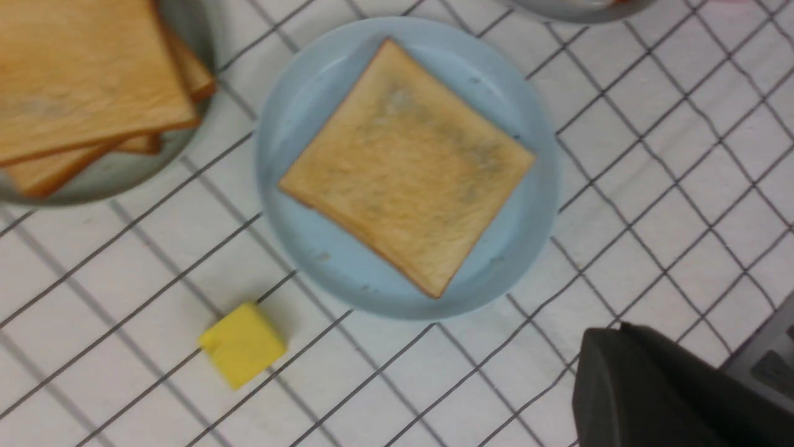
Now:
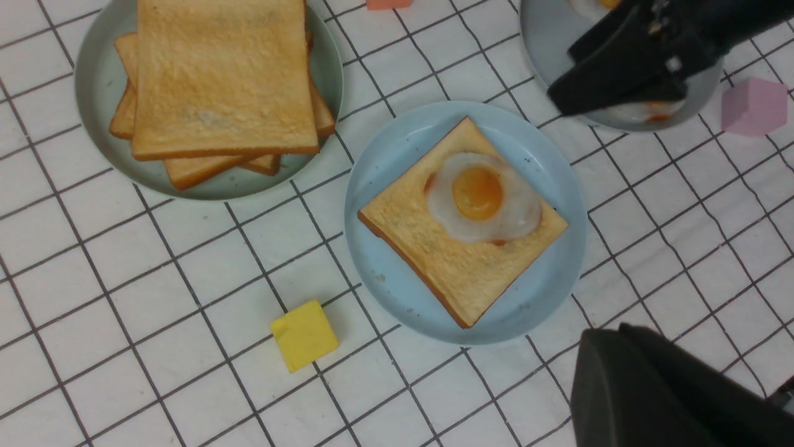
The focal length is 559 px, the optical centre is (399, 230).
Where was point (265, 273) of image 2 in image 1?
[181, 274]
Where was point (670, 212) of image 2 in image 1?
[652, 116]
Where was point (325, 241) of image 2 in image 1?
[245, 224]
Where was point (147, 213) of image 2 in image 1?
[13, 229]
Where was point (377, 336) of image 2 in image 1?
[333, 323]
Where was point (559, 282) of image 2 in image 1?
[532, 225]
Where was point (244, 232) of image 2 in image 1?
[142, 230]
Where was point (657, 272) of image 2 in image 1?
[645, 191]
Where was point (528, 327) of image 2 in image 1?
[507, 285]
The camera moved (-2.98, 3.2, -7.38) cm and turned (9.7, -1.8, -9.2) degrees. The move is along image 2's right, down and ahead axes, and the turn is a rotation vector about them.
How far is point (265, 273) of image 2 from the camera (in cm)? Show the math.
In image 1: (181, 274)
Lens distortion: small
Corrected for the turn = (181, 274) rotated by (-9.7, 1.8, 9.2) degrees = (184, 335)
Parallax in x = 184 - 265 = -81 px
Pixels from centre = 184 - 399 = -215 px
Depth = (focal length · move right - pixels from centre · move ahead) / parallax = (559 · (-2.98) - (-215) · (-7.38)) / (-81) = (-1665.82 - 1586.7) / (-81) = -3252.52 / (-81) = 40.2 cm
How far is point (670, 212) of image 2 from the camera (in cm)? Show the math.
In image 1: (652, 116)
Lens distortion: small
Corrected for the turn = (652, 116) rotated by (-9.7, 1.8, 9.2) degrees = (677, 254)
Parallax in y = 254 - 212 = 42 px
Pixels from centre = 254 - 230 = 24 px
Depth = (focal length · move down - pixels from centre · move ahead) / parallax = (559 · 3.2 - 24 · (-7.38)) / 42 = (1788.8 - (-177.12)) / 42 = 1965.92 / 42 = 46.8 cm
